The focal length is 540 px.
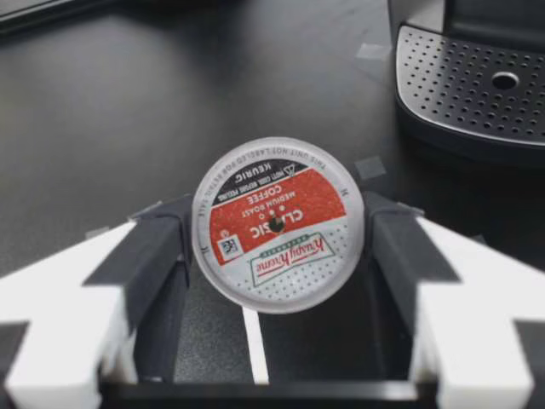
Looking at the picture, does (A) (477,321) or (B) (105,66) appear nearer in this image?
(A) (477,321)

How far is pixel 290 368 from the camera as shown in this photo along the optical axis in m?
0.327

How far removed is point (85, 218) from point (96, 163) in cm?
5.9

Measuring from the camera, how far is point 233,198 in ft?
0.395

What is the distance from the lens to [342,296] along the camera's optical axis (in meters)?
0.348

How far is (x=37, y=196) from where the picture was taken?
0.455 meters

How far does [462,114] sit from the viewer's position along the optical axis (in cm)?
37.8

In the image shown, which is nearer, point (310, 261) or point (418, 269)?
point (418, 269)

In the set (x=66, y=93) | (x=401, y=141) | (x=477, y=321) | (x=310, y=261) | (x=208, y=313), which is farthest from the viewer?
(x=66, y=93)

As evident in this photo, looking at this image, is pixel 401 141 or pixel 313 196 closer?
pixel 313 196

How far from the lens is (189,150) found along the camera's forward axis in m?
0.454

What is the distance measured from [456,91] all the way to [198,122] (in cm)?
21.3

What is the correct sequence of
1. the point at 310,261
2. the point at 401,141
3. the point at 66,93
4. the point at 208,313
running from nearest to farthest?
the point at 310,261, the point at 208,313, the point at 401,141, the point at 66,93

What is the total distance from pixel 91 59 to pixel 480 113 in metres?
0.388

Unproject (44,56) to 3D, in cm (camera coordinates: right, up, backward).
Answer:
(-24.0, 16.7, -57.8)

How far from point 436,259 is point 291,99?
40.3cm

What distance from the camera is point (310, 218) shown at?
118 millimetres

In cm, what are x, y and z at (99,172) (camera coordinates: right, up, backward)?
(-14.4, 3.4, -45.8)

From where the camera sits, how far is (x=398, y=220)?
0.329ft

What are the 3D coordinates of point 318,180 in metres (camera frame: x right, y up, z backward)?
(0.011, 0.007, -0.118)

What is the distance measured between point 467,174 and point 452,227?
0.049 meters

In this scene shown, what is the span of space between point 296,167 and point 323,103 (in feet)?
1.153

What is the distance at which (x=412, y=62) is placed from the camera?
41.7 centimetres
